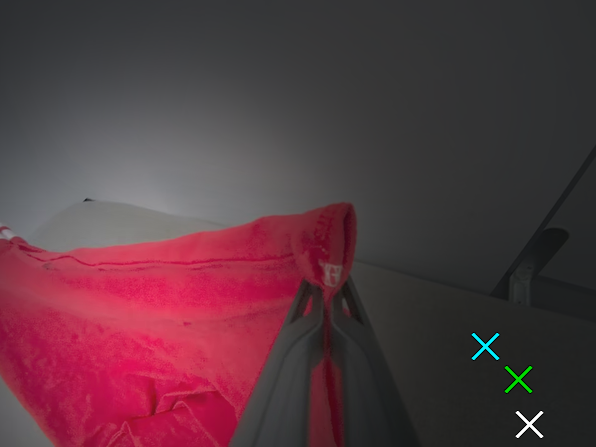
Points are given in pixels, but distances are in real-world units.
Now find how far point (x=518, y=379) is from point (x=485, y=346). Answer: 4.2 cm.
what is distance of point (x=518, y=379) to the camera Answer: 29.5 cm.
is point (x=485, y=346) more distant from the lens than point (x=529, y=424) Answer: Yes.
